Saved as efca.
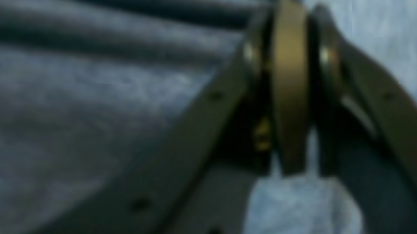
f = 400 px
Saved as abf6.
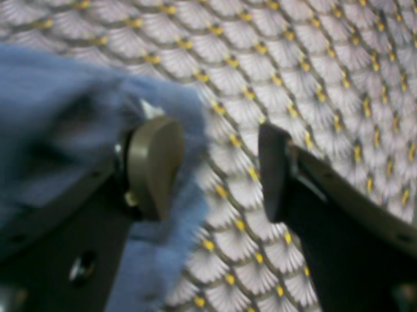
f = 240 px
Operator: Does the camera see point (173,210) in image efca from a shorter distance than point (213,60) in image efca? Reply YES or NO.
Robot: YES
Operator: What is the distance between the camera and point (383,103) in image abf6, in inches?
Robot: 7.8 in
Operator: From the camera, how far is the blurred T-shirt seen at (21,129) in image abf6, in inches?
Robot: 5.1 in
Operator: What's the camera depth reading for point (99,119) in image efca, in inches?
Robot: 6.5 in
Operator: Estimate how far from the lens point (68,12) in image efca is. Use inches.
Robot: 6.4 in
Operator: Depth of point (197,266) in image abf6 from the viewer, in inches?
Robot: 6.6 in
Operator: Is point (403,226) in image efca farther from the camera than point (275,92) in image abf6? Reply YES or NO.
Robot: NO
